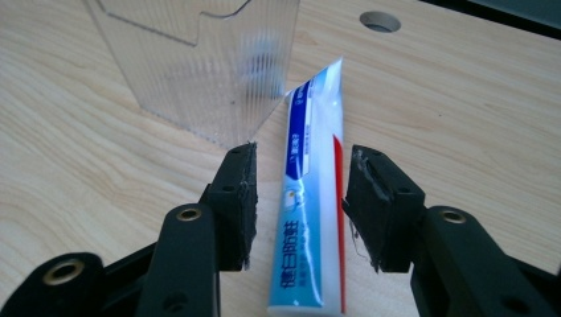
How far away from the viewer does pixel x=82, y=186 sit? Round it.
about 19 cm
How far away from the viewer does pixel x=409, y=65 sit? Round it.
about 29 cm
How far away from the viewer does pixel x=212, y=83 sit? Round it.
about 17 cm
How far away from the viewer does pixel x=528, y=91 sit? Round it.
about 28 cm
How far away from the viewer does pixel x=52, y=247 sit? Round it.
about 17 cm
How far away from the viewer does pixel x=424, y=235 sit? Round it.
about 7 cm
